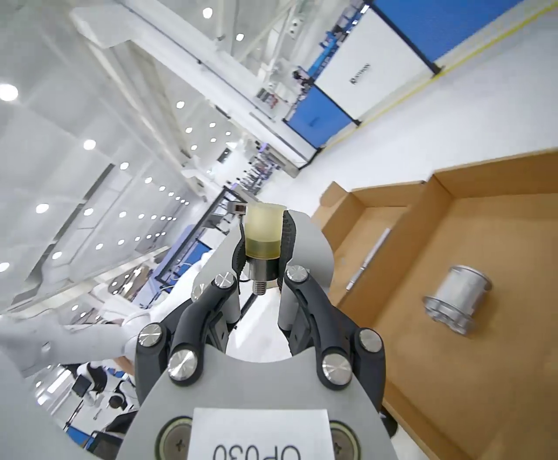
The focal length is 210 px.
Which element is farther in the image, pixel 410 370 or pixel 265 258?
pixel 410 370

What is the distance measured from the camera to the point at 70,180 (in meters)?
3.817

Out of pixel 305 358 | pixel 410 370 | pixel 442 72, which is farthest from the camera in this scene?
pixel 442 72

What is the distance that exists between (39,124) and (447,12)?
509.4 cm

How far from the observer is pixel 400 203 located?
1.407 ft

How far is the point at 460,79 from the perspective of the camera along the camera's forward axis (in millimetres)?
1749

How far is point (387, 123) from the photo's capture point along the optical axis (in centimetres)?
263.0

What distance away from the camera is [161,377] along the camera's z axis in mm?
56

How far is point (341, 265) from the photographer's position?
493 mm

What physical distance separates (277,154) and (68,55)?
3688mm

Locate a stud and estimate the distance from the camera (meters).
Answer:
[262,245], 0.116 meters

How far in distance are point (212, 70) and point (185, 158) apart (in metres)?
2.953

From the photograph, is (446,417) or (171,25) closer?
(446,417)

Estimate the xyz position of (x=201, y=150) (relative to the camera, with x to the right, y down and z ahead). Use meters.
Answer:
(-1.938, -2.158, 6.108)

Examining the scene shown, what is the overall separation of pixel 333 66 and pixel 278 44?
298.0 centimetres

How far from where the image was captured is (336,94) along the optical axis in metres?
3.435

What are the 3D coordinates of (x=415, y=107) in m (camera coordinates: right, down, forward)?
(1.631, -1.301, 2.226)

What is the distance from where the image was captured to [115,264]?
5.951 m
